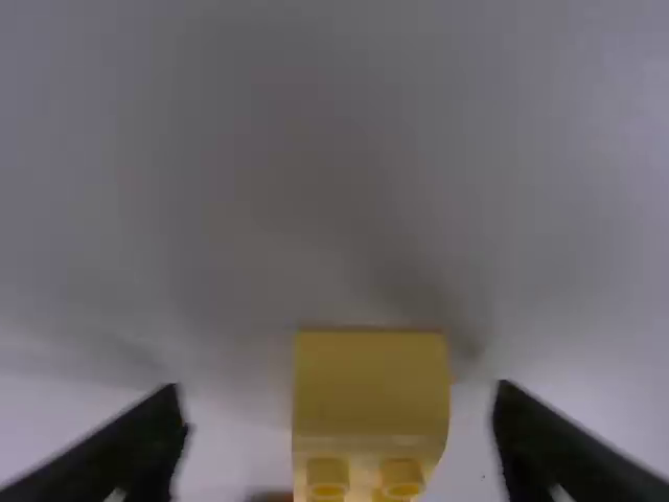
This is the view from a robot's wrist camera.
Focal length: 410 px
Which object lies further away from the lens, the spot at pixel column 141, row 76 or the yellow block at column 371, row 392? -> The yellow block at column 371, row 392, by depth.
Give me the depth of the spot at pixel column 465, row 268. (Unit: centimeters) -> Roughly 7.5 centimeters.
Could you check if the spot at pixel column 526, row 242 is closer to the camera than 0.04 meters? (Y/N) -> N.
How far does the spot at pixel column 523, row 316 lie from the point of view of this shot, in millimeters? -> Depth: 85 millimeters.
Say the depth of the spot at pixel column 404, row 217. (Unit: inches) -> 2.7 inches from the camera.
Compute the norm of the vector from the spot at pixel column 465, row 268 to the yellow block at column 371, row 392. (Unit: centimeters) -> Roughly 3.1 centimeters.
